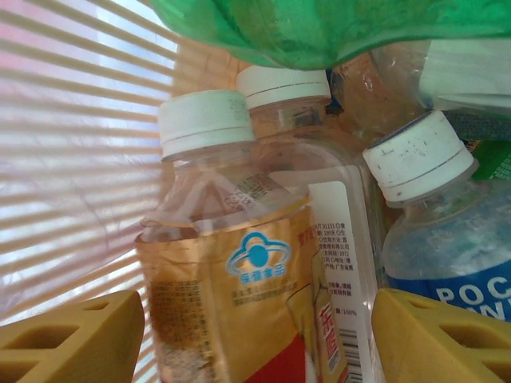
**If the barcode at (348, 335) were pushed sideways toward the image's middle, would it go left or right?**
left

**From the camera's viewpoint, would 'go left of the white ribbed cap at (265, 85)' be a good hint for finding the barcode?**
no

